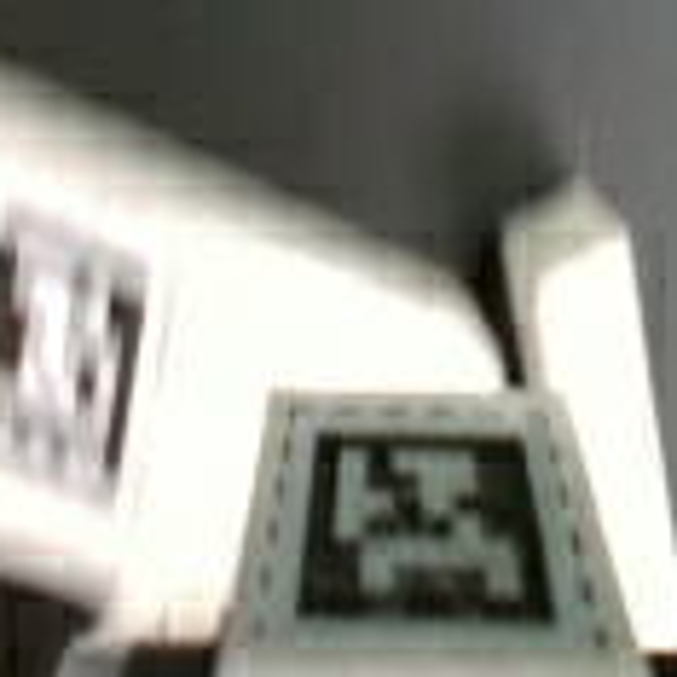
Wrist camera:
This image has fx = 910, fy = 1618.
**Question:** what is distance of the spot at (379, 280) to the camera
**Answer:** 0.212 metres

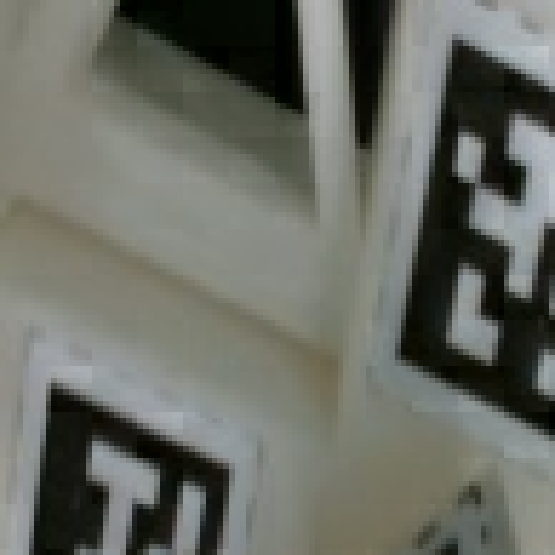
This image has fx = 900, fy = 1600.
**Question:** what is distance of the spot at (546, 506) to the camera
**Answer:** 0.094 metres

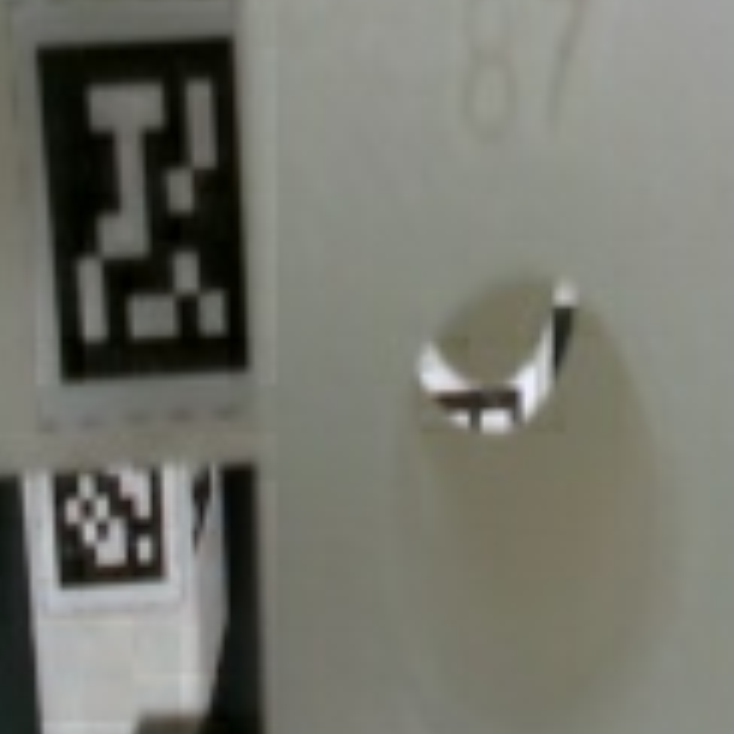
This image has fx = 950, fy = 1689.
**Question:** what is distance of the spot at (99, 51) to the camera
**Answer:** 0.101 metres

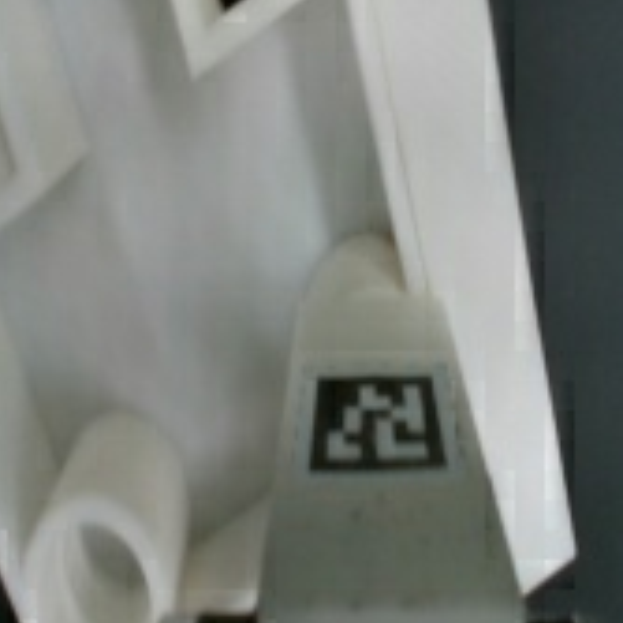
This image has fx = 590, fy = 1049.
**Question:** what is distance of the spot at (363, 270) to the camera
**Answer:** 0.137 metres

